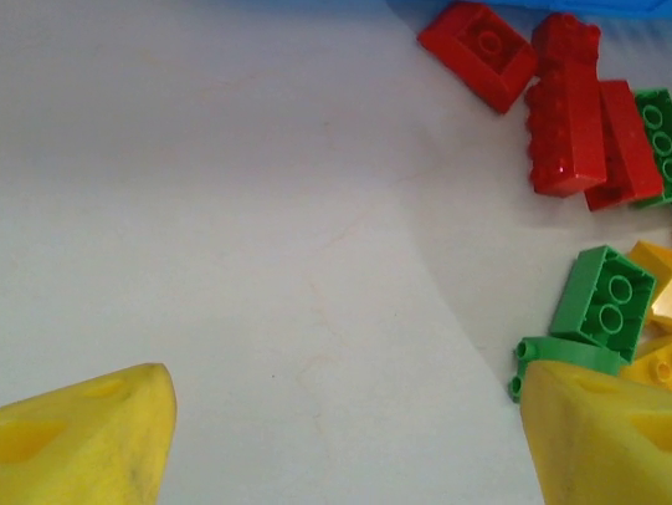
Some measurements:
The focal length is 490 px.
To reach the green lego @ (603, 309) starting at the red lego @ (470, 39), which would be the wrong way to move in the image, left or right? left
Is the red lego @ (470, 39)'s center x pixel coordinate greater than the green brick @ (605, 361)'s? no
